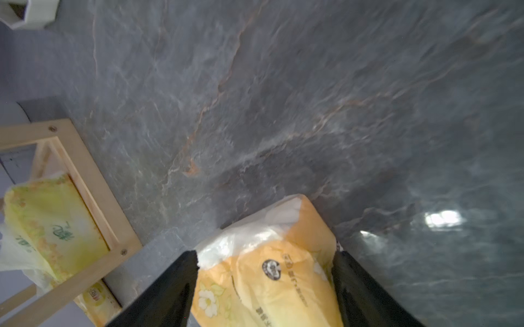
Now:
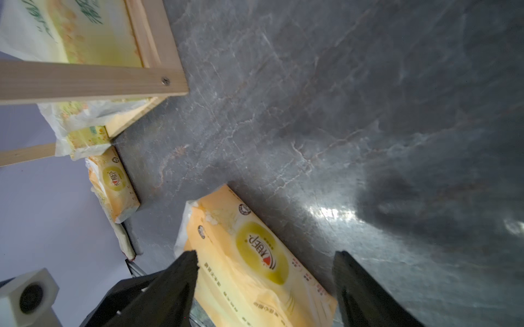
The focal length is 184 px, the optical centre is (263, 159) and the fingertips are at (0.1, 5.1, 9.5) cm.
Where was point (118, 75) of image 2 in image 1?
[90, 272]
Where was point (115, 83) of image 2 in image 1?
[88, 279]
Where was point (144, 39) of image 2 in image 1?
[104, 228]
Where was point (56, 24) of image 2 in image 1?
[44, 256]
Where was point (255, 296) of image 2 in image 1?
out of view
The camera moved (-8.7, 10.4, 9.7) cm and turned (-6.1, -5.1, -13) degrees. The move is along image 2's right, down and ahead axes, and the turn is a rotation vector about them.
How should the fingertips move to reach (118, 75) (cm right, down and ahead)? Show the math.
Same point in image 1: (90, 272)
Lens distortion: small, but non-square pixels can throw off triangulation
Estimated depth ≈ 12.9 cm
Right of the camera ≈ -10.2 cm
Down from the camera ≈ -5.4 cm
Offset = (right, down, depth) − fingertips = (-10.2, -5.4, 12.9) − (0.1, 5.1, 9.5) = (-10.3, -10.5, 3.4) cm
Would closing now pinch that exact spot? no
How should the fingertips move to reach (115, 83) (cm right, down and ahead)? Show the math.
Same point in image 1: (88, 279)
Lens distortion: small, but non-square pixels can throw off triangulation
Estimated depth ≈ 12.7 cm
Right of the camera ≈ -10.2 cm
Down from the camera ≈ -4.9 cm
Offset = (right, down, depth) − fingertips = (-10.2, -4.9, 12.7) − (0.1, 5.1, 9.5) = (-10.3, -10.0, 3.2) cm
Would closing now pinch that exact spot? no
